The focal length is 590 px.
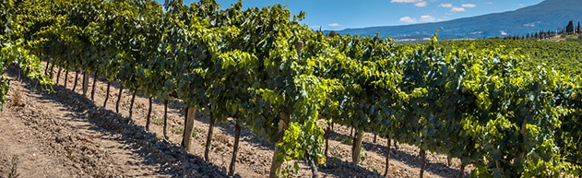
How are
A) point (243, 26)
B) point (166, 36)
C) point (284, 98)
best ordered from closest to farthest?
point (284, 98), point (243, 26), point (166, 36)

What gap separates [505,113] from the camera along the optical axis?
1027 cm

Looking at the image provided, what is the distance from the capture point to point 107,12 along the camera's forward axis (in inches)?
736

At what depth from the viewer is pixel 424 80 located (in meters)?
12.8

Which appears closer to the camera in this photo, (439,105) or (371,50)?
(439,105)

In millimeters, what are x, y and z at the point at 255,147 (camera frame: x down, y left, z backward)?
(1635, 981, -16584)

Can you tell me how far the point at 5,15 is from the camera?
970 cm

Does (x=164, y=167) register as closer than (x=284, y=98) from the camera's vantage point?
No

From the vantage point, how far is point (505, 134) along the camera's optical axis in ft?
32.9

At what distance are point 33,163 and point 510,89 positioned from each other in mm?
8522

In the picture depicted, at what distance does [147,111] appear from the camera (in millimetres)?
19397

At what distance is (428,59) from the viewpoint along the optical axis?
12955 mm

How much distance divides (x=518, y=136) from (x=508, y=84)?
957mm

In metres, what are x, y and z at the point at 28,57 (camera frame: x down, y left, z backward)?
(-0.50, 4.17, -9.46)

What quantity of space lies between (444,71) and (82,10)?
14163 millimetres

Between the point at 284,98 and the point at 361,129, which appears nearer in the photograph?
the point at 284,98

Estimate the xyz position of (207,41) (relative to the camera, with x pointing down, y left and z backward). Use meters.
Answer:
(-0.91, 1.60, -11.26)

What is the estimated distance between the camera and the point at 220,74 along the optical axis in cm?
1105

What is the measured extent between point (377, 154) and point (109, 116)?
8.07 m

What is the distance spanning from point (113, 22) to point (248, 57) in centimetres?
979

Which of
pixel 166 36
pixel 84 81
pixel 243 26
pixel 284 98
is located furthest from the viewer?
pixel 84 81

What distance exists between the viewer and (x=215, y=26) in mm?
15336

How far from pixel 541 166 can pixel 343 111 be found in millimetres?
5739
